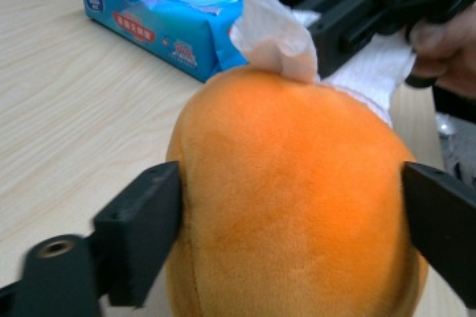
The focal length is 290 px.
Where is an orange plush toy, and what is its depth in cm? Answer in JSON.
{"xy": [292, 247], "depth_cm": 7.5}
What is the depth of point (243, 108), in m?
0.087
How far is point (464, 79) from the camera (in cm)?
20.3
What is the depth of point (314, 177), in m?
0.080
